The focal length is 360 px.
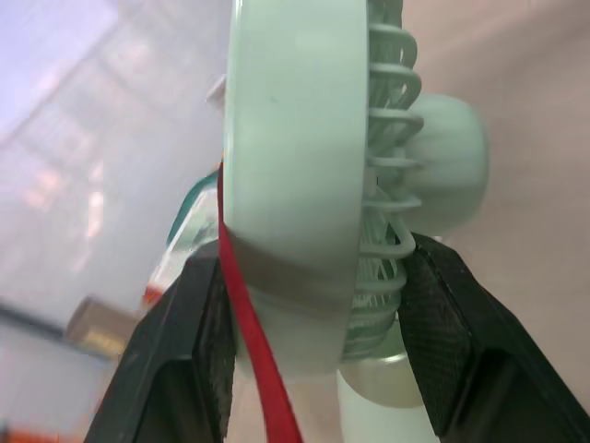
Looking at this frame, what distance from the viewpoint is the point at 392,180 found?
76 mm

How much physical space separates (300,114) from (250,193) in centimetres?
1.6

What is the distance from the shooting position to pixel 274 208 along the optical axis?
6.3cm

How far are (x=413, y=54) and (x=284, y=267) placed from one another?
0.056 metres

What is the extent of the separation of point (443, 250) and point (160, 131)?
0.908m

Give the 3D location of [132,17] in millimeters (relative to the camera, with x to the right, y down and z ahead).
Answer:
(-401, -497, 884)

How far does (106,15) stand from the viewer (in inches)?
33.38

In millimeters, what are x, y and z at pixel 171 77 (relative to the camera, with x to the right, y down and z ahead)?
(-315, -366, 922)

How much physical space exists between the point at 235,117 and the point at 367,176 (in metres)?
0.027

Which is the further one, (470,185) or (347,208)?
(470,185)

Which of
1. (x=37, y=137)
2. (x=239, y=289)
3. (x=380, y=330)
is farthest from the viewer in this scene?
(x=37, y=137)

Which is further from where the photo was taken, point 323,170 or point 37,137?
point 37,137

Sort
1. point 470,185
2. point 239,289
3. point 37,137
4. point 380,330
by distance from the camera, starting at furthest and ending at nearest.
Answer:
point 37,137, point 470,185, point 380,330, point 239,289

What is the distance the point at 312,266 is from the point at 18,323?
2.574 feet

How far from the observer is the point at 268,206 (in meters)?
0.063

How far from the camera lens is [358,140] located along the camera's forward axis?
0.208 feet

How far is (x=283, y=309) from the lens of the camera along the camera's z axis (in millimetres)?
71

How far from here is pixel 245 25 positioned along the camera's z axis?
0.066 metres

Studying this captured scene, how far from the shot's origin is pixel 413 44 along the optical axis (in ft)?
0.261

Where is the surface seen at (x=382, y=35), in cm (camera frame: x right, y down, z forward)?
(1.8, -3.7, 7.3)

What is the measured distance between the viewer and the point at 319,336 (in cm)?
7.6
